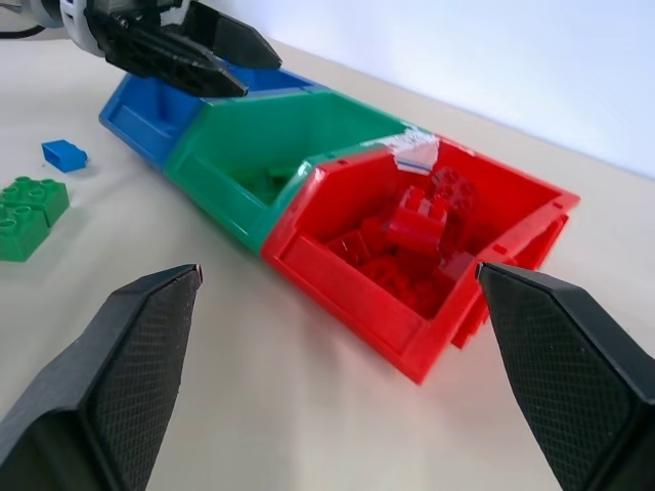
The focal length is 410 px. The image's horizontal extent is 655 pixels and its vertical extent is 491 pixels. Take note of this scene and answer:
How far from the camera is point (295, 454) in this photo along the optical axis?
6.86 inches

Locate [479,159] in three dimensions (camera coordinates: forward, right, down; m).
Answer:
(0.300, 0.117, -0.063)

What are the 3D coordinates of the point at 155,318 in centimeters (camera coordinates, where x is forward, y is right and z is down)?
(7.4, -3.1, 1.4)

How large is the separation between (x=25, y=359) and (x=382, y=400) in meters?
0.173

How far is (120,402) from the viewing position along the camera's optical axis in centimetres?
6.1

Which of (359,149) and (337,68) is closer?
(359,149)

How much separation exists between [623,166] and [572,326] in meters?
0.634

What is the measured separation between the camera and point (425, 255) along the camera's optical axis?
9.81 inches

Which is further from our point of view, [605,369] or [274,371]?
[274,371]

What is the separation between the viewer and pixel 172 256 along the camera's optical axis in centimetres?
26.7

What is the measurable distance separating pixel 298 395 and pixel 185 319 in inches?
4.84

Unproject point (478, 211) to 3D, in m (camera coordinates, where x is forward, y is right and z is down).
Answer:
(0.302, 0.117, -0.024)

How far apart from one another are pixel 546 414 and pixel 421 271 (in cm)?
17.7

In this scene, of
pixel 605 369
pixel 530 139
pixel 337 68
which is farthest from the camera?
pixel 337 68

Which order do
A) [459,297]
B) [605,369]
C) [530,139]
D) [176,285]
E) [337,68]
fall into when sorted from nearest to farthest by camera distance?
[605,369] < [176,285] < [459,297] < [530,139] < [337,68]

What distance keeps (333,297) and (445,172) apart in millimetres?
141

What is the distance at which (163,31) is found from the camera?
0.245 metres

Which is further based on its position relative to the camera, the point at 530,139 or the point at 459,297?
the point at 530,139

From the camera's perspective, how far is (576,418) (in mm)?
66

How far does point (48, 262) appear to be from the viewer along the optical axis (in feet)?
0.816

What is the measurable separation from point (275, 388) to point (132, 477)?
139 millimetres

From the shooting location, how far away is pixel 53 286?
233 mm

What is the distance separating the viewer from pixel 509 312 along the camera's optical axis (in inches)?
3.43
